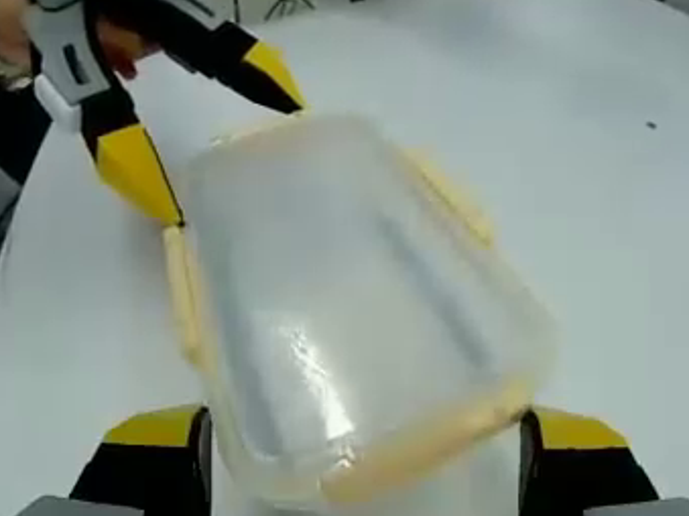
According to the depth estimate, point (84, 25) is 0.159m from the camera.
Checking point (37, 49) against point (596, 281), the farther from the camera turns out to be point (596, 281).
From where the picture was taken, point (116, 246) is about 0.279m away.
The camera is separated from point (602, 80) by 0.378m.
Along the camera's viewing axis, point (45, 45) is 0.146m out.
